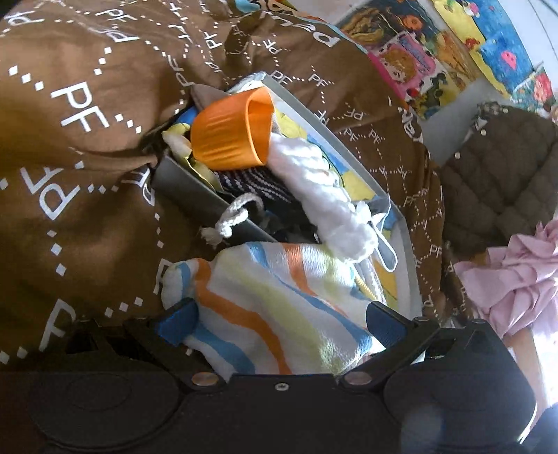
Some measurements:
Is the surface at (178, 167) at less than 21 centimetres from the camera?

Yes

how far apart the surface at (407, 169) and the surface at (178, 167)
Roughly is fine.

53 centimetres

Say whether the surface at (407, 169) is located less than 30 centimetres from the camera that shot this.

No

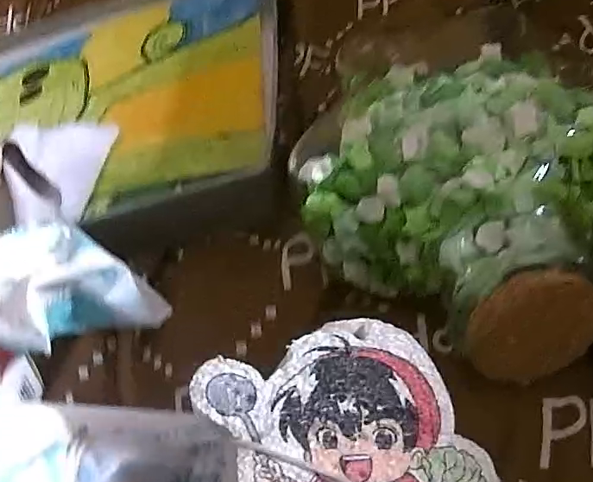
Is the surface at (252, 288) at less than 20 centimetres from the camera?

No

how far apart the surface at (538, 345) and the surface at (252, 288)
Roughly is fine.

13 centimetres

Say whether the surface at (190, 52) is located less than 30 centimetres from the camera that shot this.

No

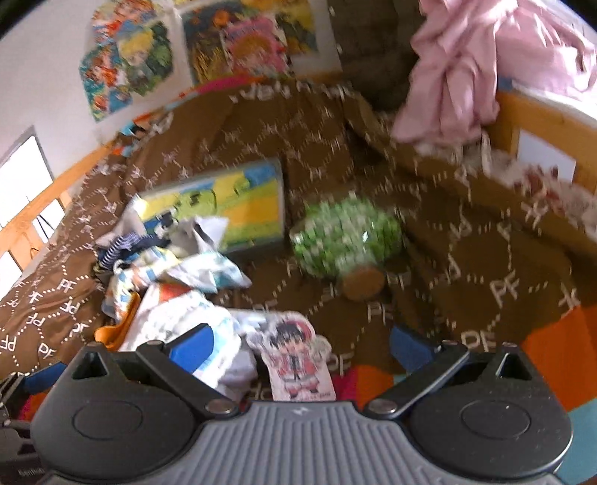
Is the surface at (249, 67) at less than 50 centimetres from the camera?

No

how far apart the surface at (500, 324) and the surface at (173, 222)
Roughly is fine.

57 centimetres

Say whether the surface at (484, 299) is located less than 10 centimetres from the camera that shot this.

No

